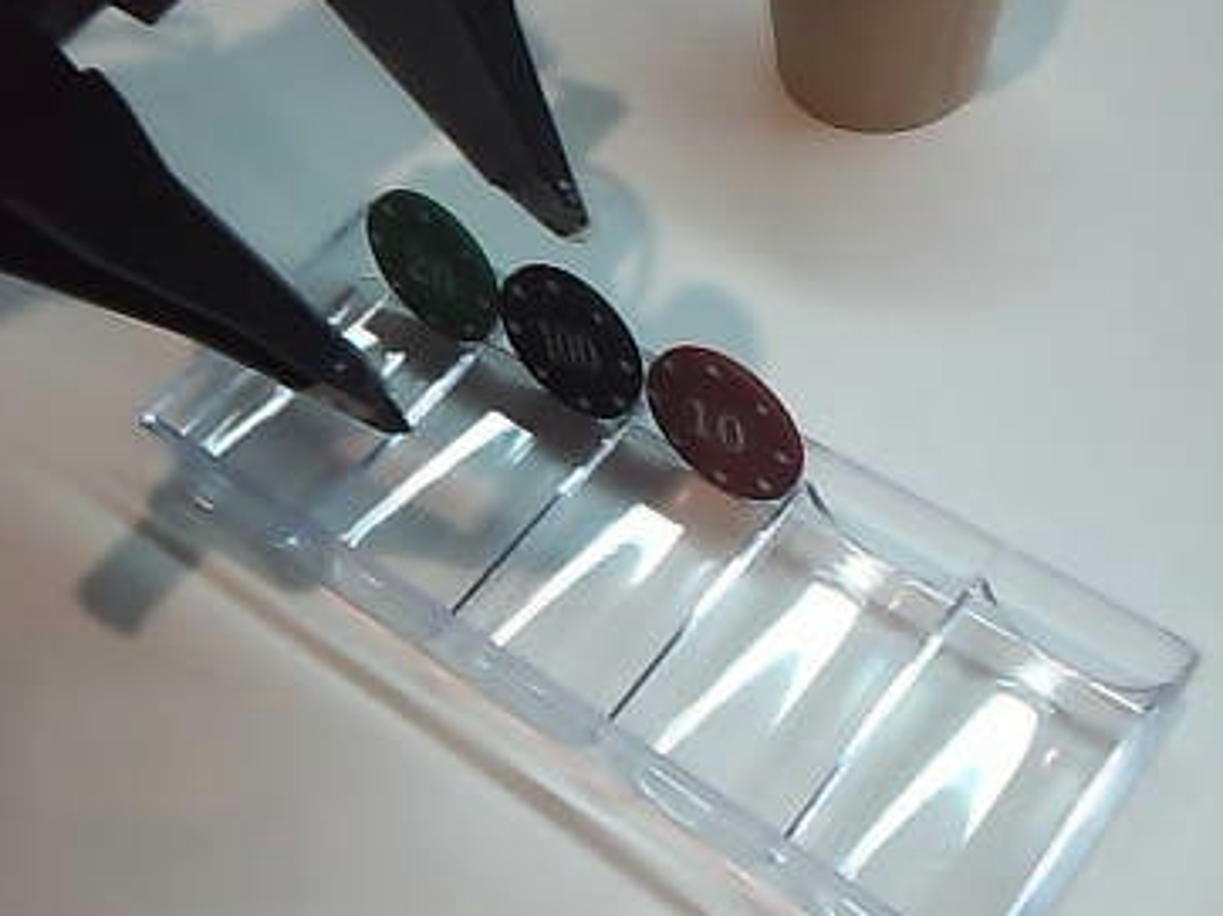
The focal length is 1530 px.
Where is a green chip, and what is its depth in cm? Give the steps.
Position in the image: (440, 272)
Edges: (373, 204), (492, 323)
Size in pixels = √((492 - 373)² + (323 - 204)²) = 168 px
Real size ≈ 3.8 cm
Distance = focal length · real size / size in pixels = 1530 · 3.8 / 168 = 34.6 cm
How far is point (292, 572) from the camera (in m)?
0.33
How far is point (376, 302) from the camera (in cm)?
37.1
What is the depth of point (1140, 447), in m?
0.33
